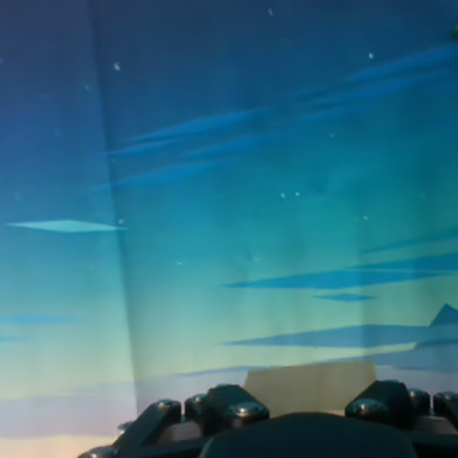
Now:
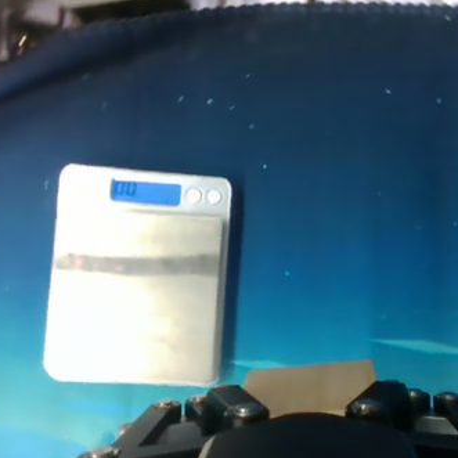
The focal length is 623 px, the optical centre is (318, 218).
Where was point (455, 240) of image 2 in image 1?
[89, 105]
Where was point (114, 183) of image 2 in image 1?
out of view
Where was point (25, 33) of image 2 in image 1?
out of view
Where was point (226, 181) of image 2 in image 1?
out of view
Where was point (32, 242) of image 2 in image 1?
out of view
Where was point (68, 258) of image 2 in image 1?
out of view
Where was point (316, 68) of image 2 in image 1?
out of view
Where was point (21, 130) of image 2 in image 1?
out of view
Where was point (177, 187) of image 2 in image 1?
out of view
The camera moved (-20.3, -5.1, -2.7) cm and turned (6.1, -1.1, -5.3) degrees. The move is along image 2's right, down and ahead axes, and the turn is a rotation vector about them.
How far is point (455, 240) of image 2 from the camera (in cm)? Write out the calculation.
In image 1: (89, 105)
Lens distortion: small
Without the rotation = (89, 105) rotated by (-6.1, 1.1, 5.3) degrees = (114, 153)
Shift in x = 114 - 455 = -341 px
Pixels from centre = 114 - 318 = -204 px
Depth = (focal length × move right - pixels from centre × move ahead) / shift = (623 × (-20.3) - (-204) × (-2.7)) / (-341) = (-12646.9 - 550.8) / (-341) = -13197.7 / (-341) = 38.7 cm
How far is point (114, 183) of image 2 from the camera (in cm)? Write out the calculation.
In image 1: out of view, so can't triangulate
Depth by eye ≈ 38.1 cm
